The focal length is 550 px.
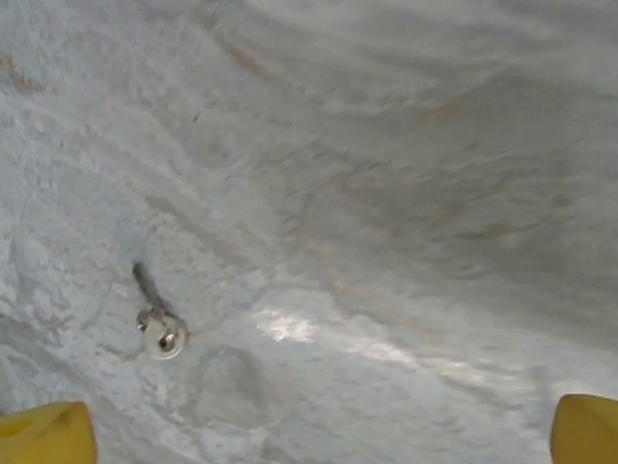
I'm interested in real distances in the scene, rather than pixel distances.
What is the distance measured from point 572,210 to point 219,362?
0.119 metres

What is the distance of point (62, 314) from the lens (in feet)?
0.691

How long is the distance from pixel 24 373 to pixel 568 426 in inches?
8.23

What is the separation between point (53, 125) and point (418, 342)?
14.8 cm

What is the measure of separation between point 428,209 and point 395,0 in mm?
57

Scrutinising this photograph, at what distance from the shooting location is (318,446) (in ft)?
0.577

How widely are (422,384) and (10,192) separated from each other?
0.168 meters

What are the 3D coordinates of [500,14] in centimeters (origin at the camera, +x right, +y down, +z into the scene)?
(4.9, -5.5, 13.7)

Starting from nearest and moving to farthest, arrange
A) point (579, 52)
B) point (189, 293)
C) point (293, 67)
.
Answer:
point (579, 52) → point (293, 67) → point (189, 293)

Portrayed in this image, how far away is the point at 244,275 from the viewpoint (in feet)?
0.581

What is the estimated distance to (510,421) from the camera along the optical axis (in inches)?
5.96

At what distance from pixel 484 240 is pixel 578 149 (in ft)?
0.108

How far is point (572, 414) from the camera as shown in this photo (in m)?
0.087

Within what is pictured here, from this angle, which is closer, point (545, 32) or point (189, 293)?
point (545, 32)

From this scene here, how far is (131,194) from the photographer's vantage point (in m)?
0.190

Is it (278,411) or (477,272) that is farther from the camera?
(278,411)

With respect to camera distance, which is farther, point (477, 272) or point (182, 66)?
point (182, 66)

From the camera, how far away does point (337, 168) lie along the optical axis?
0.160m

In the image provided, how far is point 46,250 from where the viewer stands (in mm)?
209

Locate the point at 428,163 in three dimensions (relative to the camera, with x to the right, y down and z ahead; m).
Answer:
(0.033, -0.019, 0.149)

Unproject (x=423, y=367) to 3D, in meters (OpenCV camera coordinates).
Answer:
(0.033, 0.039, 0.159)

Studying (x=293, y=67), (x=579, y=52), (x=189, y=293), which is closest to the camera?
(x=579, y=52)

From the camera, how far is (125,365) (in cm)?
20.2
